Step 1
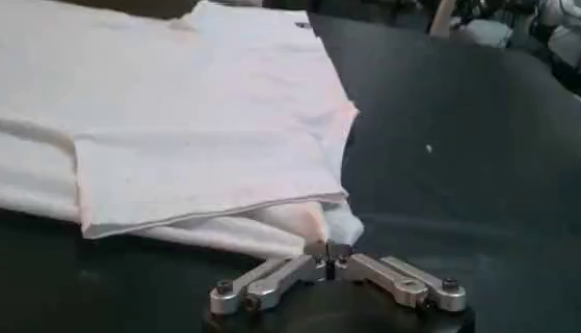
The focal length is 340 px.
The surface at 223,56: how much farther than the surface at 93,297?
21.5 cm farther.
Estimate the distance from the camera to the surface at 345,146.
35.0 cm, roughly.
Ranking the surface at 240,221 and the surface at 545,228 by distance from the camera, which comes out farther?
I think the surface at 545,228.
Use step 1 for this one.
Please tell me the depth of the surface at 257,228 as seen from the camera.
I'd say 25.9 cm.
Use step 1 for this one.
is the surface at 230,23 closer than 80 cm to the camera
yes
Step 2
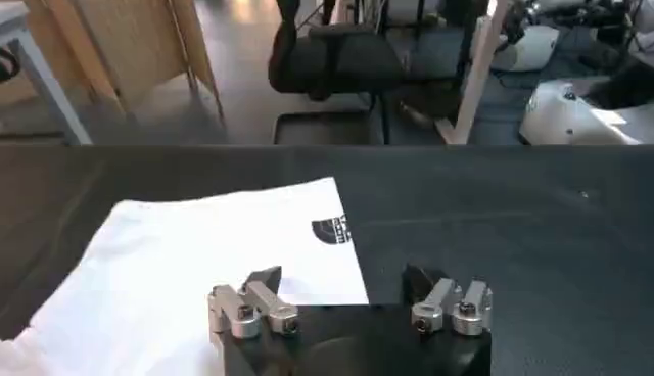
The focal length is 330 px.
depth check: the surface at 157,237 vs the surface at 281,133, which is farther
The surface at 281,133 lies farther out.
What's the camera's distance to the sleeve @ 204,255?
24.2 cm, roughly.
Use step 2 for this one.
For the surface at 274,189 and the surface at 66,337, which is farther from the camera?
The farther one is the surface at 274,189.
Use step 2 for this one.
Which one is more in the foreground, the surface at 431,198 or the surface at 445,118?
Should be the surface at 431,198.
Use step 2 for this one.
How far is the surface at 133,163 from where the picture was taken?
Depth: 31.7 cm.
